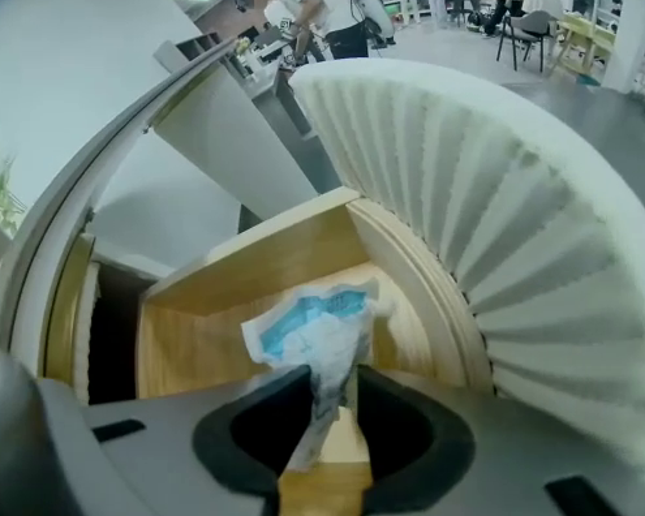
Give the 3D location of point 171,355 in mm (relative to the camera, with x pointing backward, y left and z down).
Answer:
(-200, 195, 120)

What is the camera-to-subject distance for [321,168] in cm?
118.9

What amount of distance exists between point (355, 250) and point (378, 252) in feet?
0.115

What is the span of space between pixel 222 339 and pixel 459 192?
11.49 inches

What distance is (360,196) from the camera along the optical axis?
4.68 inches

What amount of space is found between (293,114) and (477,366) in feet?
5.898

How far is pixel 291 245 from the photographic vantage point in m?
0.153

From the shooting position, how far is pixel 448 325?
0.075 metres

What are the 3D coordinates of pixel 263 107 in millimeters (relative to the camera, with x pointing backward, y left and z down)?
(-1107, 389, -985)

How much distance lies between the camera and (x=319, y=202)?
12.8 cm

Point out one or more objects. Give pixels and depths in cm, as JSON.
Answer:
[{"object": "drawer", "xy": [193, 334], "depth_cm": 24.3}]

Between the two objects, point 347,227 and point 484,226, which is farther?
point 347,227

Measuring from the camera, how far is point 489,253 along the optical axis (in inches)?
1.80

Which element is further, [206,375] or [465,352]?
[206,375]

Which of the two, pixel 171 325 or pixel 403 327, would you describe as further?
pixel 171 325

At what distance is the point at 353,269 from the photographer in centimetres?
20.7

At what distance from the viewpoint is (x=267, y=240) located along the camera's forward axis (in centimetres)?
14.2
